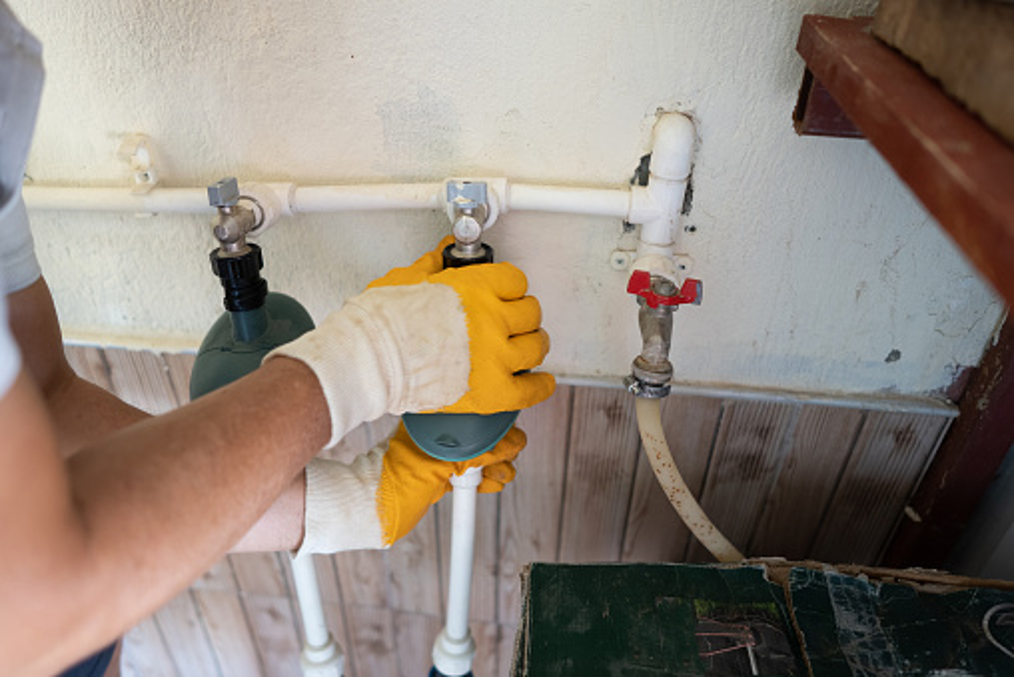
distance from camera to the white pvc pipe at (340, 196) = 701 millimeters
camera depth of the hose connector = 658 millimeters
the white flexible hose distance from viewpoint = 728 millimeters
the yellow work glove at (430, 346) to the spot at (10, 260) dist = 319 millimeters
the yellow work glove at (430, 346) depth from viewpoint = 591 millimeters
